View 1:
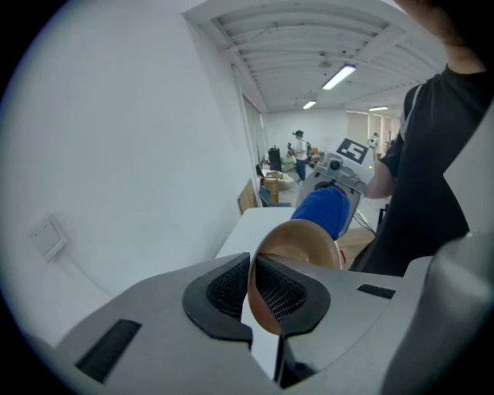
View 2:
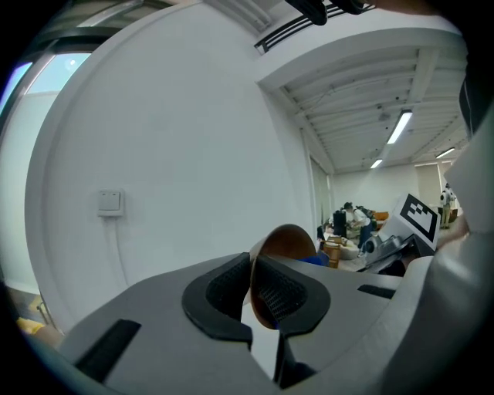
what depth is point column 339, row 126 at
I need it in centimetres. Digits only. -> 173.9
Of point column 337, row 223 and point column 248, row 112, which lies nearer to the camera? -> point column 248, row 112
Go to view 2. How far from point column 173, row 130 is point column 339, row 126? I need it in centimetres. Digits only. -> 270.7
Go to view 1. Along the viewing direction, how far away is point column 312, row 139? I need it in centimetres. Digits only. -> 457.2
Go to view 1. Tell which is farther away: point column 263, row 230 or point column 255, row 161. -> point column 255, row 161
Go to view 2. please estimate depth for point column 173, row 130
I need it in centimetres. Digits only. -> 39.3
